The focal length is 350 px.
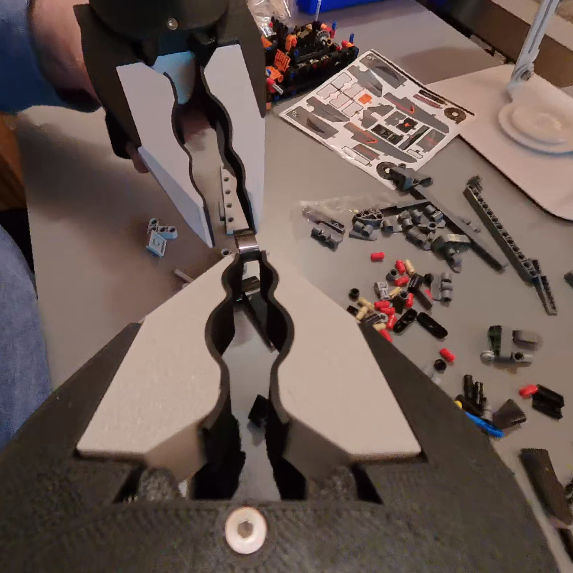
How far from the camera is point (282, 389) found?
7.6 cm

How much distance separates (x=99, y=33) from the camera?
168mm

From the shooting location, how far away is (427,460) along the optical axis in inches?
2.58

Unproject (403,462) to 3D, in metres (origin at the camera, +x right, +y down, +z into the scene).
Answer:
(0.020, 0.032, 0.065)

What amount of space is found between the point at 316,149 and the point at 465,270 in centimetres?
18.1

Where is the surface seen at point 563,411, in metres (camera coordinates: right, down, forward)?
(0.178, 0.083, 0.249)

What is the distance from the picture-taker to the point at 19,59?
0.770 ft

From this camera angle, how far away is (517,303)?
0.954ft

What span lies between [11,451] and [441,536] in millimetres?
72

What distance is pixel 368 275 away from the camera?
0.946 feet

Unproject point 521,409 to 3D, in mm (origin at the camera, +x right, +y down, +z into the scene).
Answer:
(150, 81, 246)

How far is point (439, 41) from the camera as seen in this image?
50.1 centimetres

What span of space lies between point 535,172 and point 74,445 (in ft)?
1.444

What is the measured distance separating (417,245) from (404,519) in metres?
0.281

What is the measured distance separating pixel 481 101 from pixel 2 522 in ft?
1.713

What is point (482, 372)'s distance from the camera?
256 millimetres

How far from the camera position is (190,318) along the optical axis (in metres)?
0.093
